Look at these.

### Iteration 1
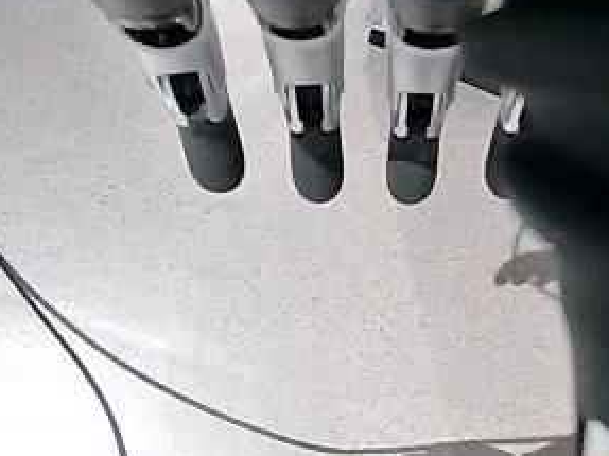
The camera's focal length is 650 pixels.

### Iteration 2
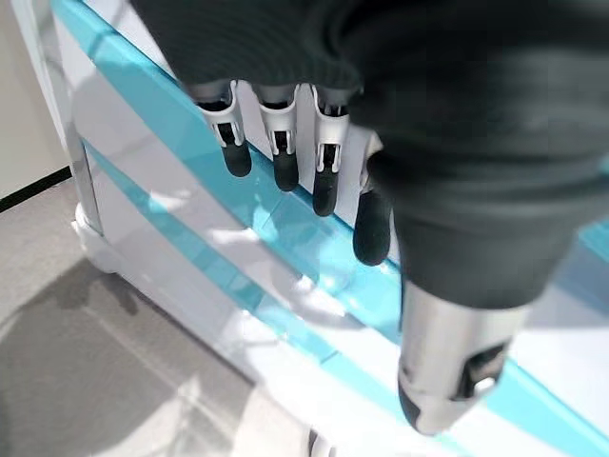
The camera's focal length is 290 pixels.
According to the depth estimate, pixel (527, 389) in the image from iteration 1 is 60.0 centimetres from the camera.
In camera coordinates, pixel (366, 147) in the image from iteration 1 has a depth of 67.9 centimetres.
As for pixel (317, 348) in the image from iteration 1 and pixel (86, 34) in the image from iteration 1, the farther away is pixel (86, 34) in the image from iteration 1.
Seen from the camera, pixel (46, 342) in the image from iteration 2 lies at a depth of 47.1 centimetres.
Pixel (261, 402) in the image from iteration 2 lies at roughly 57.0 centimetres from the camera.
